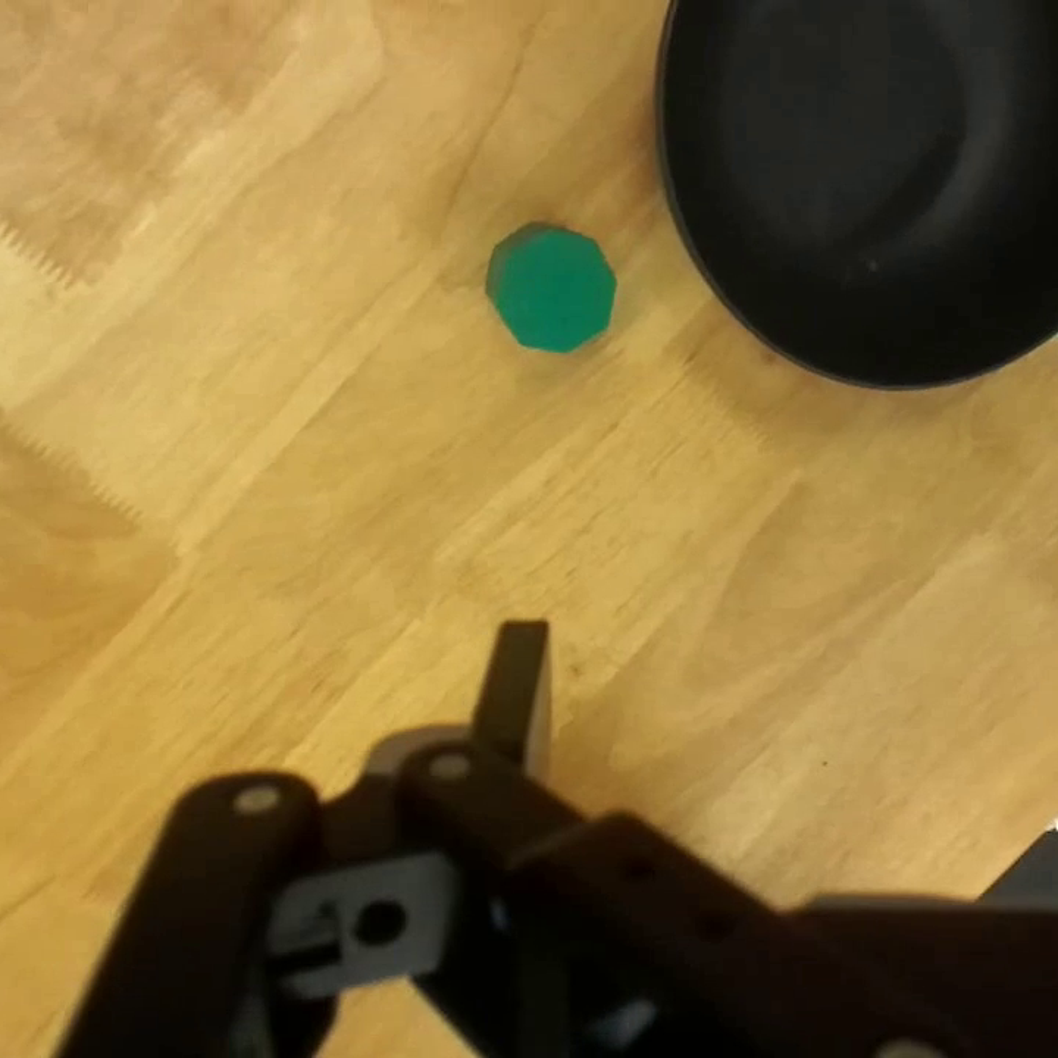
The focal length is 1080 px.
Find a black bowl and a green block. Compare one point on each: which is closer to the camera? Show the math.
Black bowl: at (919, 144), depth: about 39.0 cm
Green block: at (547, 276), depth: about 34.2 cm
Compare the depths: 34.2 < 39.0
Answer: green block
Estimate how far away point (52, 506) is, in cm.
37.2
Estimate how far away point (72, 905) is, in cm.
42.5
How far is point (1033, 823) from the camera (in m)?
0.507
